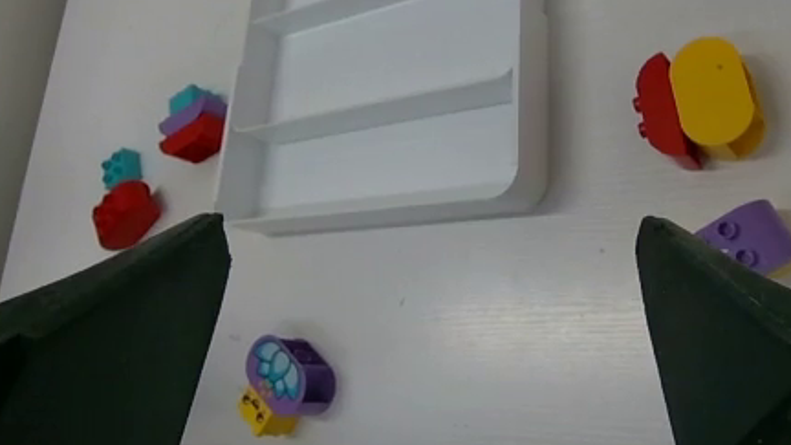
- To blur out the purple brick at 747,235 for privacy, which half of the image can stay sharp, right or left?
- left
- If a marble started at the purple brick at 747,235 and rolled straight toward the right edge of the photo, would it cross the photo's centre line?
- no
